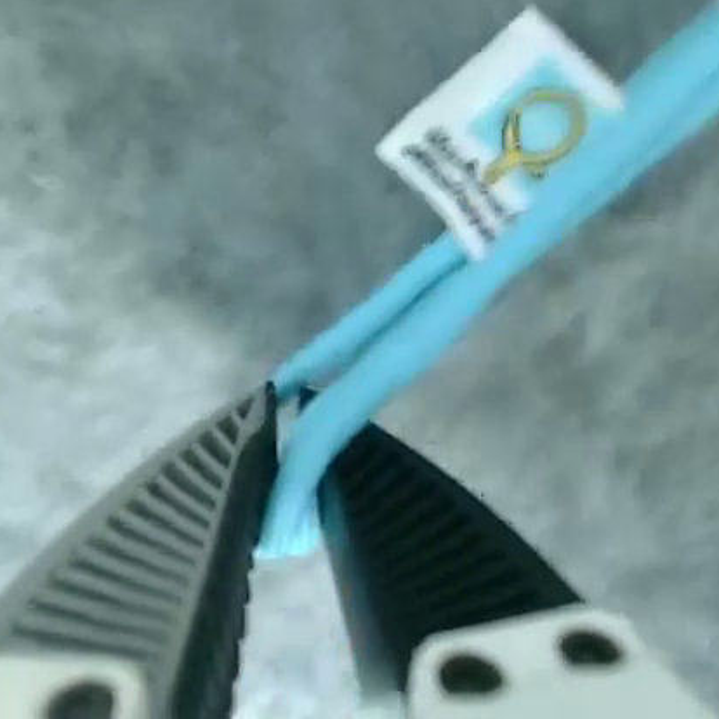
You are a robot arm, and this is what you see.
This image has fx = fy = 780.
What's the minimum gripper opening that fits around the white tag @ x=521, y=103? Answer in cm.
Approx. 1.9 cm
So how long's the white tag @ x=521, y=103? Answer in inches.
Approx. 1.1 in
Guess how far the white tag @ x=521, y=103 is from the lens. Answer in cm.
Approx. 11.0 cm
